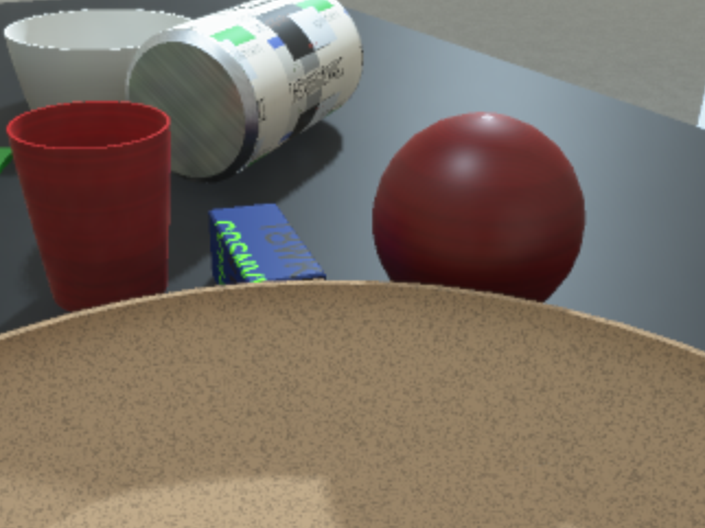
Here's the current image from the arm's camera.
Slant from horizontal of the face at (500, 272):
87°
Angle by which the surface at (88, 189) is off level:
85°
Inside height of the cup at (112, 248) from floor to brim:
5.6cm
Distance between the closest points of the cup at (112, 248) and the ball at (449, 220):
6.7cm
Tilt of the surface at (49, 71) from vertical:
8°
